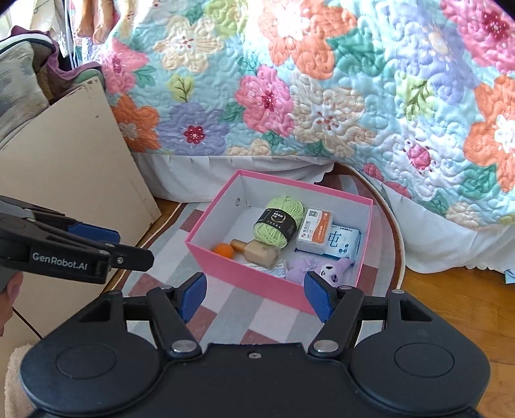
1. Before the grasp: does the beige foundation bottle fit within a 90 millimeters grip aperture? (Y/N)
Y.
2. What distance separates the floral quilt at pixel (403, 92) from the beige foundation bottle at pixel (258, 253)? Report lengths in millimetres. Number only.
347
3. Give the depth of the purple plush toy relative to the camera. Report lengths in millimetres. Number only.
394
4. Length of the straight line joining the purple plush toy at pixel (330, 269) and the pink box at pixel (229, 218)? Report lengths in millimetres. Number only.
232
